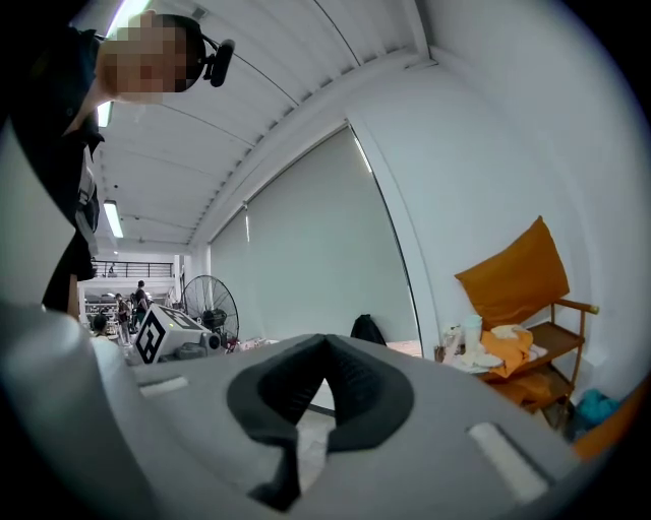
With point [224, 129] set to zero depth, point [202, 272] sits at 5.3 feet.
Seen from the camera, point [286, 259] lies at a depth of 5.1 feet.
Point [407, 204] lies at roughly 2.6 feet from the camera.
Seen from the camera, point [223, 167] lies at a depth of 5.8 feet.
Point [263, 311] lies at roughly 5.6 feet from the camera.
